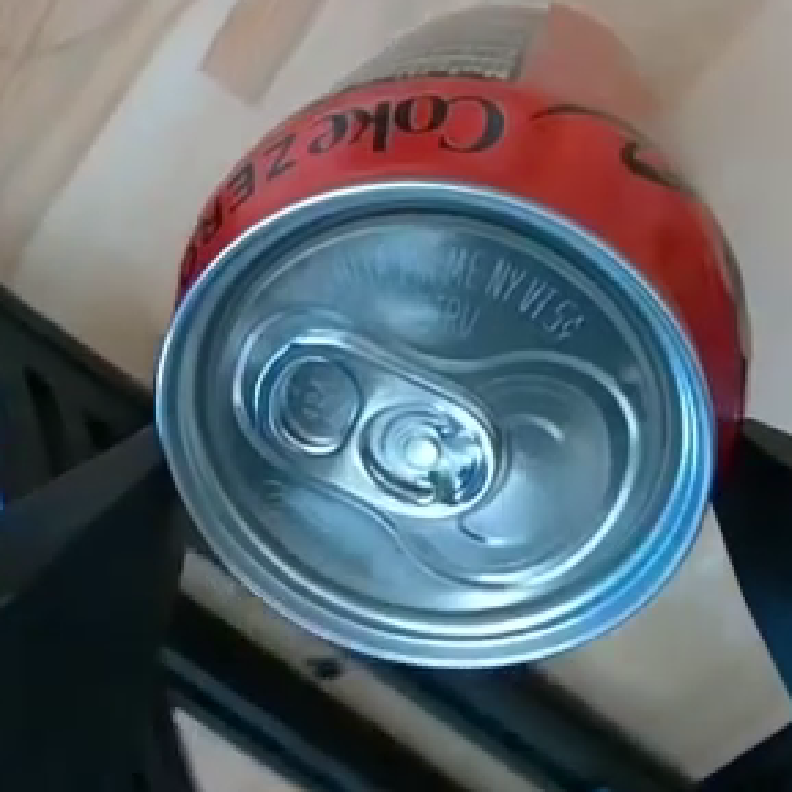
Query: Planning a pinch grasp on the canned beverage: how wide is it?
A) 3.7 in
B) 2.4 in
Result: B)
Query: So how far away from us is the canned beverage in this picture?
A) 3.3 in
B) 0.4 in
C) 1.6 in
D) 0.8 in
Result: A)
